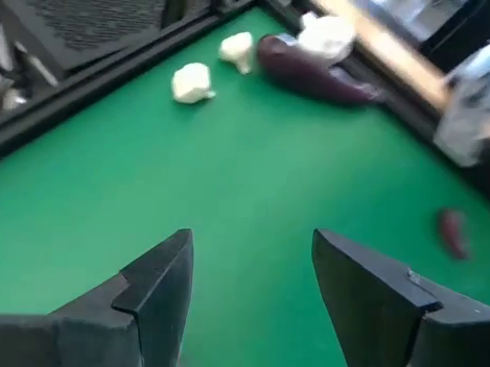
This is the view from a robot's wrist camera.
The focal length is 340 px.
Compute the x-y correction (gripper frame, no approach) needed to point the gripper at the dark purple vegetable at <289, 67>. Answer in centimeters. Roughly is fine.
right: 6 centimeters, up: 6 centimeters

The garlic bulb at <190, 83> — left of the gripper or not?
yes

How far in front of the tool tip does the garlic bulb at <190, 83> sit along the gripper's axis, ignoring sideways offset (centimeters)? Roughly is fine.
22 centimeters

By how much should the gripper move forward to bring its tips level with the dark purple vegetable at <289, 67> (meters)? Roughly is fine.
0.28 meters

